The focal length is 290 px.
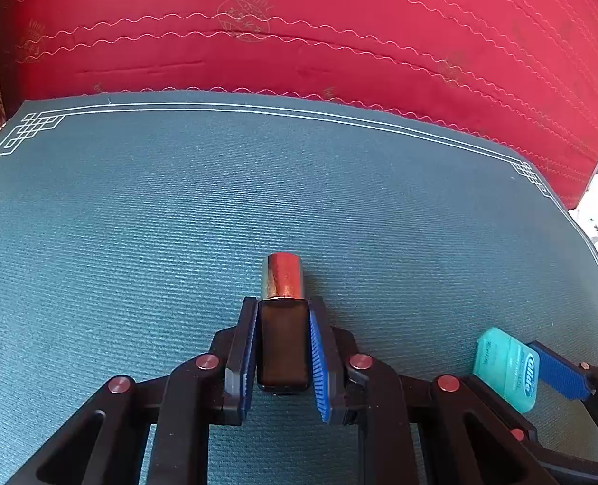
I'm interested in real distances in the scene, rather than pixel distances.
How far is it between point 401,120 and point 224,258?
284mm

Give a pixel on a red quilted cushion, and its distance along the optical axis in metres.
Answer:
[309, 10], 0.273 metres

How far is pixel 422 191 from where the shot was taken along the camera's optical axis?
8.93 inches

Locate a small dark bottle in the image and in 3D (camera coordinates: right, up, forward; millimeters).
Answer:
[284,342], at (-5, -35, 98)

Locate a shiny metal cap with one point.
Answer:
(283, 278)

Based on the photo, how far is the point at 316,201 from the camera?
19.1 centimetres

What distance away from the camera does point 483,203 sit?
242mm

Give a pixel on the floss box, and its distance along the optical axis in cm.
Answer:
(504,369), 11.2 cm

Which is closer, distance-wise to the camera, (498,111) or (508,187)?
(508,187)

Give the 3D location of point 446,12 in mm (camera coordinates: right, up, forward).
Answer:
(224, 330, 285)

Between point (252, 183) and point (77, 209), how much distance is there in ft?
0.391

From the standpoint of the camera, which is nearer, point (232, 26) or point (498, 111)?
point (232, 26)

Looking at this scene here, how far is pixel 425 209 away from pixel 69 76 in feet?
1.456

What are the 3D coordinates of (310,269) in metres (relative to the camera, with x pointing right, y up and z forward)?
(0.006, -0.014, 0.155)

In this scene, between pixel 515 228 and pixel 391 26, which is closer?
pixel 515 228

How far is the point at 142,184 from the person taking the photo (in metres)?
0.170

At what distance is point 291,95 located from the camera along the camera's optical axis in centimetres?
34.9

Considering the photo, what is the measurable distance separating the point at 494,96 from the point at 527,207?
26.2 centimetres

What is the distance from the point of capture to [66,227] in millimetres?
135

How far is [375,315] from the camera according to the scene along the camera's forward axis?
0.473ft

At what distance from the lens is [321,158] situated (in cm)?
22.6

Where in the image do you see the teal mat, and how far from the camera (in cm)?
(143, 223), 15.0 cm
